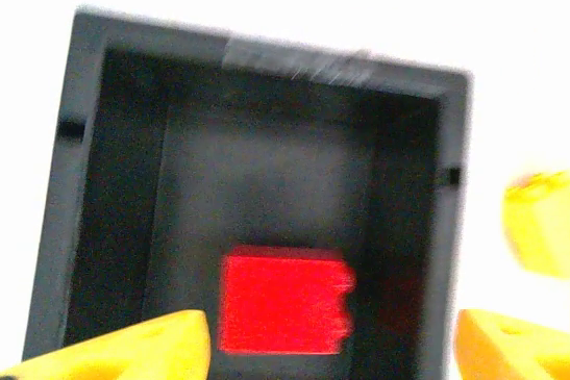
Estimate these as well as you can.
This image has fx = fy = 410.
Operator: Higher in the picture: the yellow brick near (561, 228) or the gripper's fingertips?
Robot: the yellow brick near (561, 228)
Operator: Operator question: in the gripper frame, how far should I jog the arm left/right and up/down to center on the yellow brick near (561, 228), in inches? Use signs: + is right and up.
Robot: [4.2, -1.2]
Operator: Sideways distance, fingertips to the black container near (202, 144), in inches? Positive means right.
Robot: -2.3
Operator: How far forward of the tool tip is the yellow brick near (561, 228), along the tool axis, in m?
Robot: 0.088
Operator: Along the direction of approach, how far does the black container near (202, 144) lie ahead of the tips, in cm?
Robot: 11.1
